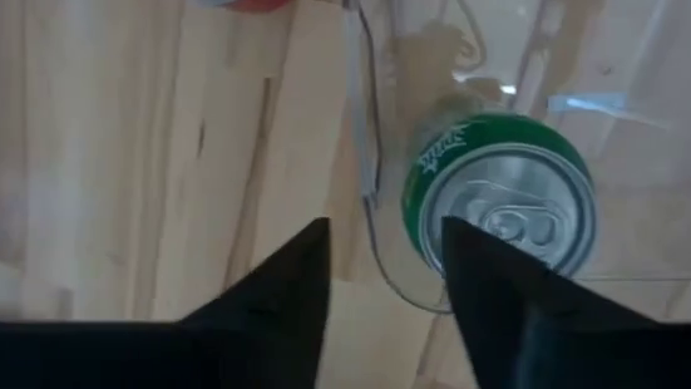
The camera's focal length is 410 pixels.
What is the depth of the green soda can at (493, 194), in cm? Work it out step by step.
Actual span ≈ 6.2 cm
Endpoints: (403, 194), (593, 194)
Apparent span = 593 - 403 = 190 px
Distance = focal length * actual span / apparent span = 410 * 6.2 / 190 = 13.4 cm
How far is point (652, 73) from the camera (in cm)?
22.7
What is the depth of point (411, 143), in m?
0.257
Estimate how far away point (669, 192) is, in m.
0.241
